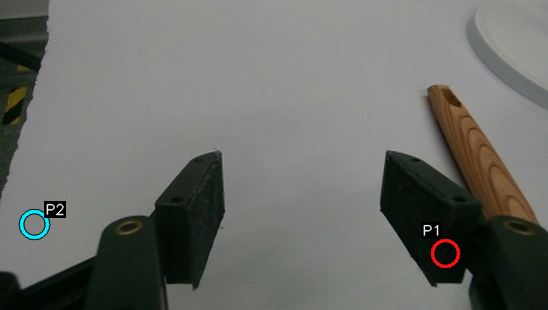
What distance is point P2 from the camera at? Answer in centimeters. 13.4
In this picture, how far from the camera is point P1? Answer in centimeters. 7.0
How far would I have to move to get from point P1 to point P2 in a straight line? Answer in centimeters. 17.2
